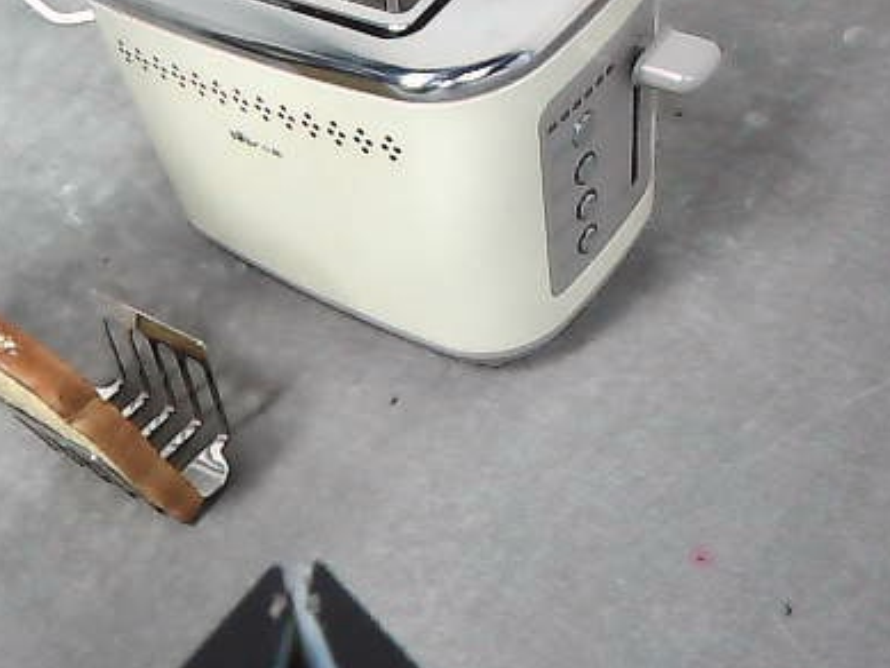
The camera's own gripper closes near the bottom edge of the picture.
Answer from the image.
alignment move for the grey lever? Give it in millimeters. right: 147, up: 46
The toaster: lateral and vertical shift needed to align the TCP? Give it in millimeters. right: 35, up: 50
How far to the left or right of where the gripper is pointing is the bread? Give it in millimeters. left: 108
